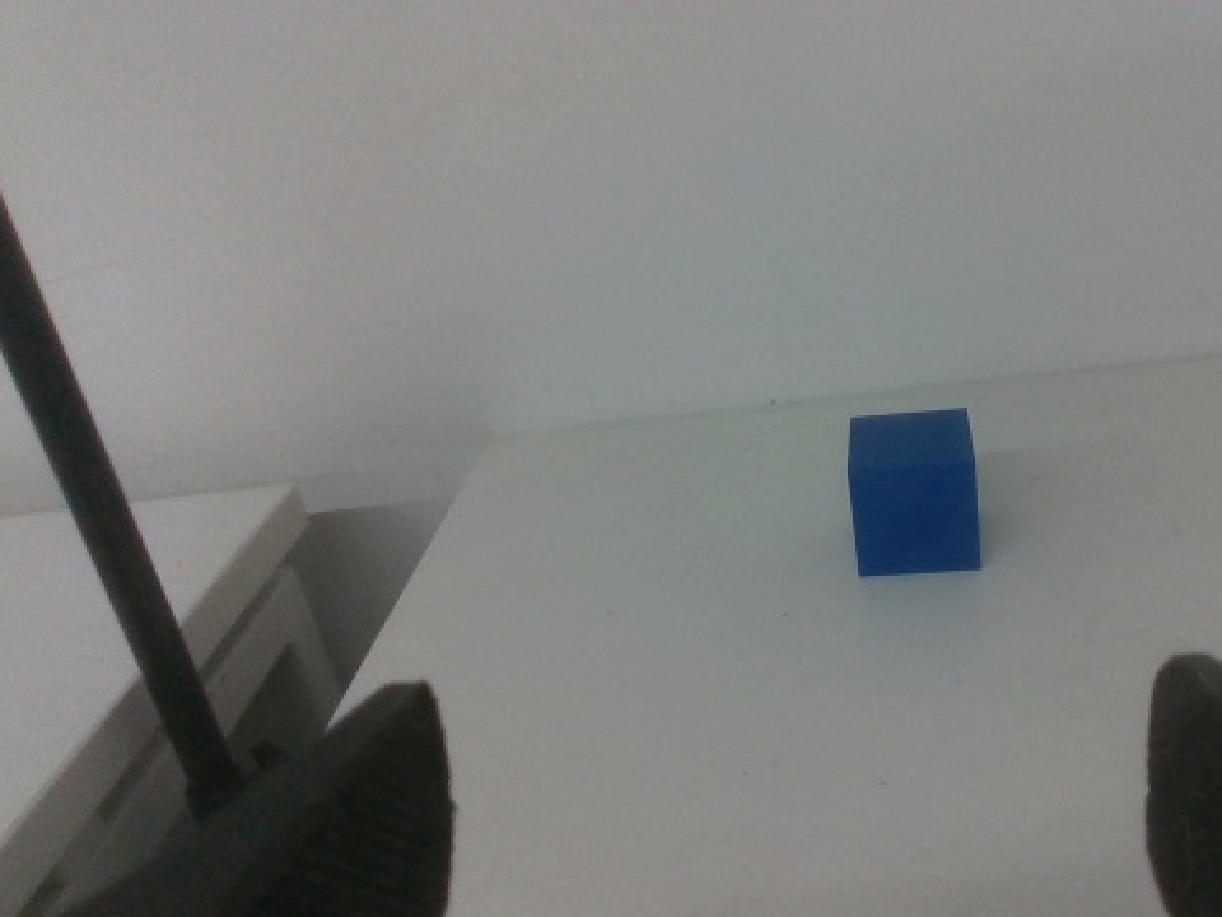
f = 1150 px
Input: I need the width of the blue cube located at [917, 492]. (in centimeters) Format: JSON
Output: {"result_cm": 4.9}
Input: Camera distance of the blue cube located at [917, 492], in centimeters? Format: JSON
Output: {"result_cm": 45.5}
